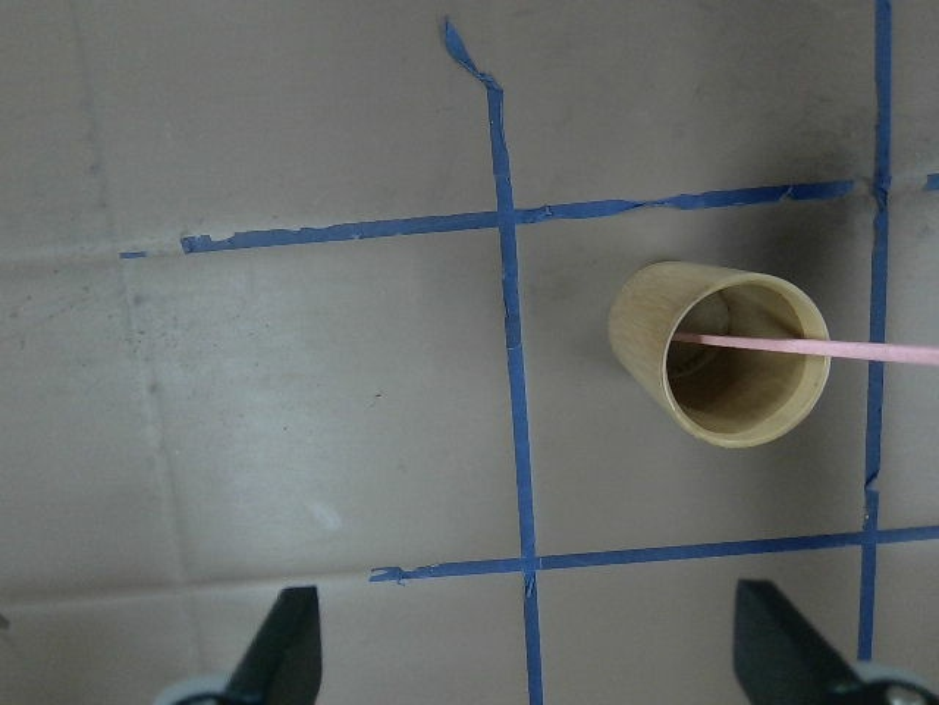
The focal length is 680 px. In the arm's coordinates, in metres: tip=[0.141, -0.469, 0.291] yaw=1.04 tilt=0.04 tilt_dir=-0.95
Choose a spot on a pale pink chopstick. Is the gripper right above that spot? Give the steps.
Pale pink chopstick: pixel (829, 348)
Going straight down, the gripper lands at: (499, 382)
Gap right in the picture ≈ 0.149 m
Gap up in the picture ≈ 0.039 m
Picture right, in the arm's axes = (cos(yaw), sin(yaw)) = (cos(1.04), sin(1.04)) = (0.506, 0.862)
Picture up, in the arm's axes = (-sin(yaw), cos(yaw)) = (-0.862, 0.506)
Move = gap right × picture right + gap up × picture up = 0.149 × (0.506, 0.862) + 0.039 × (-0.862, 0.506) = (0.042, 0.148) m
Goal = tip + move = (0.141, -0.469) + (0.042, 0.148) = (0.183, -0.321) m
Distance to move = √(0.042² + 0.148²) = 0.154 m
Lined up (within 0.02 m)? 0.154 ≥ 0.02, so no
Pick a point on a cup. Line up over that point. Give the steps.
Cup: pixel (731, 397)
Going straight down, the gripper lands at: (499, 382)
Gap right in the picture ≈ 0.128 m
Gap up in the picture ≈ 0.003 m
Picture right, in the arm's axes = (cos(yaw), sin(yaw)) = (cos(1.04), sin(1.04)) = (0.506, 0.862)
Picture up, in the arm's axes = (-sin(yaw), cos(yaw)) = (-0.862, 0.506)
Move = gap right × picture right + gap up × picture up = 0.128 × (0.506, 0.862) + 0.003 × (-0.862, 0.506) = (0.062, 0.112) m
Goal = tip + move = (0.141, -0.469) + (0.062, 0.112) = (0.203, -0.357) m
Distance to move = √(0.062² + 0.112²) = 0.128 m
Lined up before the move (within 0.02 m)? 0.128 ≥ 0.02, so no
